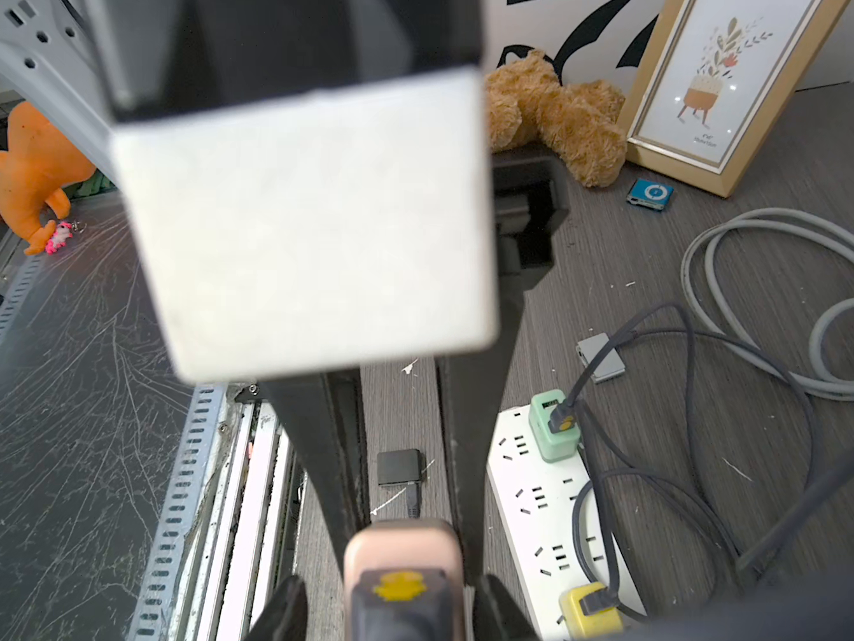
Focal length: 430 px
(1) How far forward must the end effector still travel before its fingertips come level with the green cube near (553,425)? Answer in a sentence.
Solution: In the pointing direction, the distance still to close between the jaws and the green cube near (553,425) is 192 mm.
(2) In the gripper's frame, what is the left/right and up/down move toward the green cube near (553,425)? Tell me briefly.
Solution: You'd move 111 mm to the right and 95 mm down.
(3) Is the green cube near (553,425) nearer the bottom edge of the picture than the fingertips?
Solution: No.
